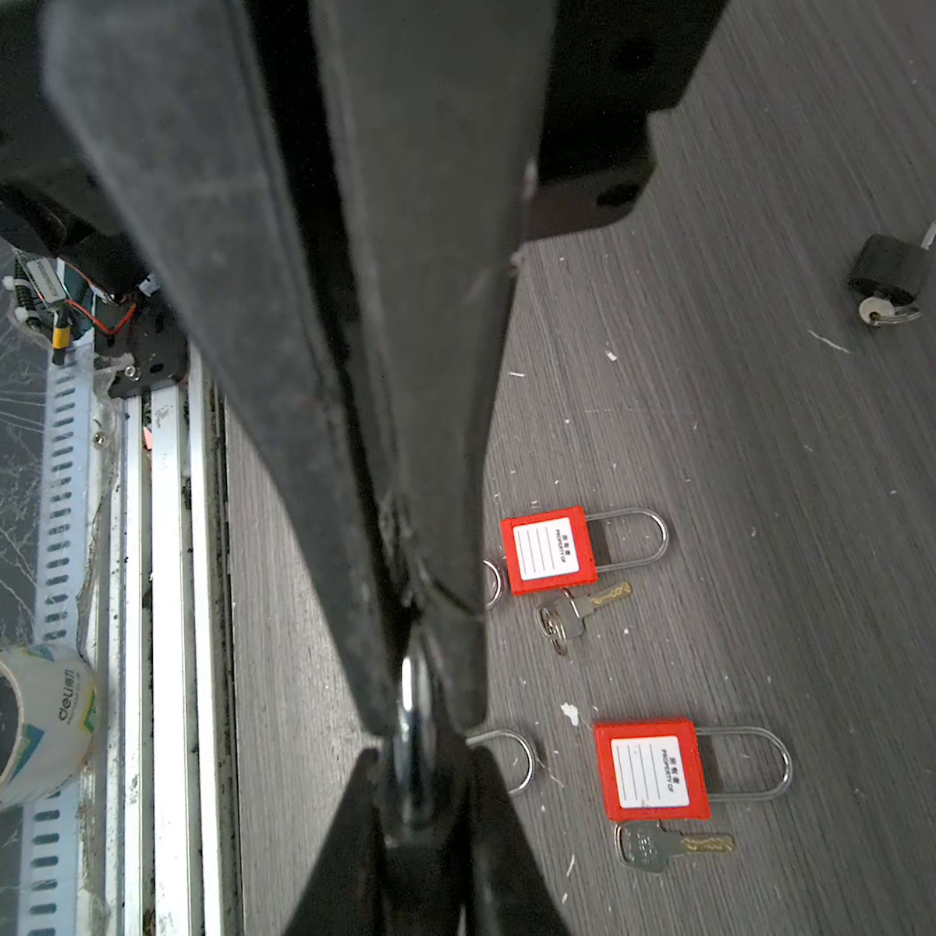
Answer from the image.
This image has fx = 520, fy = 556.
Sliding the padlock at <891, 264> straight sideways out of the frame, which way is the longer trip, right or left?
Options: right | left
left
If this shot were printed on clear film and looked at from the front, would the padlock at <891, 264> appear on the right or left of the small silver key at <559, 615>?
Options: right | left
right
